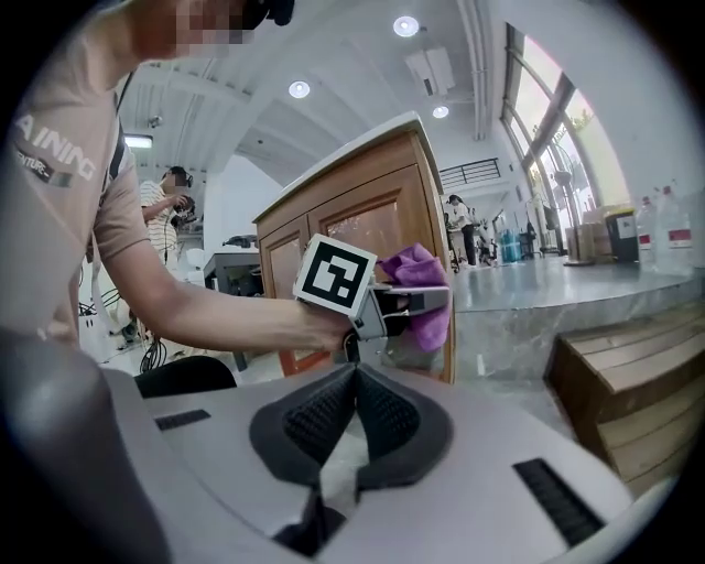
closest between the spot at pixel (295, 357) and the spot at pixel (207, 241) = The spot at pixel (295, 357).
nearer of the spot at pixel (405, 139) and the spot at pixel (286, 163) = The spot at pixel (405, 139).
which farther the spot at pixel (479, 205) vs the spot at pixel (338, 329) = The spot at pixel (479, 205).
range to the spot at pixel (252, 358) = 1055 millimetres.
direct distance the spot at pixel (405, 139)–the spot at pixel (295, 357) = 773 millimetres.
